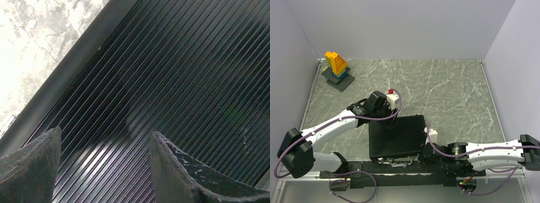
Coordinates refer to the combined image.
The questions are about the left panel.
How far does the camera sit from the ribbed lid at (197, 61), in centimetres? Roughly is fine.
I'd estimate 20 centimetres.
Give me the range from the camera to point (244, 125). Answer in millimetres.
Its depth is about 217 millimetres.
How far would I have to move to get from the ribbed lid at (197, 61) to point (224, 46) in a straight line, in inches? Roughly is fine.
Roughly 1 inch.
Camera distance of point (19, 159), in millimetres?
Its depth is about 92 millimetres.
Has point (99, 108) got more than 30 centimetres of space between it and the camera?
no
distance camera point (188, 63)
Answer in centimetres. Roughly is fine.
19 centimetres.
